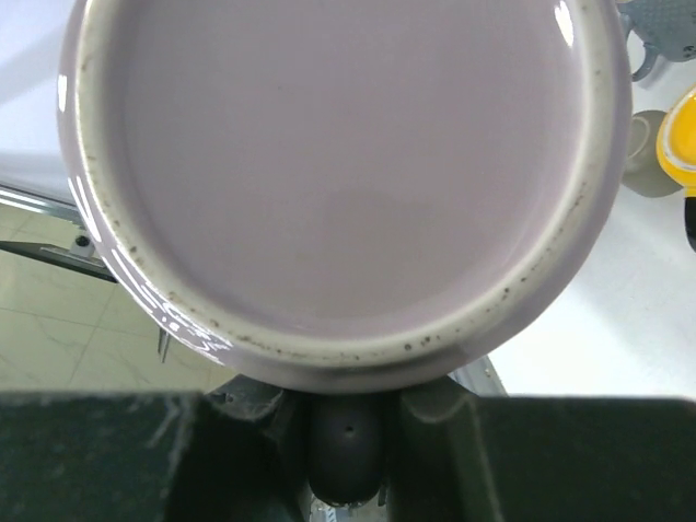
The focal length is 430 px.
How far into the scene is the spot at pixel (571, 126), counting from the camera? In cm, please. ~7.4 centimetres.
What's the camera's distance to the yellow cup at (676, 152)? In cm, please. ~27.9 centimetres.
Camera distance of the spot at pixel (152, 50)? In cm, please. ~7.7 centimetres.
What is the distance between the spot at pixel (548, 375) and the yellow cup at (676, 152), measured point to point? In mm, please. ~236 millimetres.
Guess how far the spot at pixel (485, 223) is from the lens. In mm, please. ~75 millimetres.
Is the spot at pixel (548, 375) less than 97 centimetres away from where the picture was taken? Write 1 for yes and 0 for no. 1
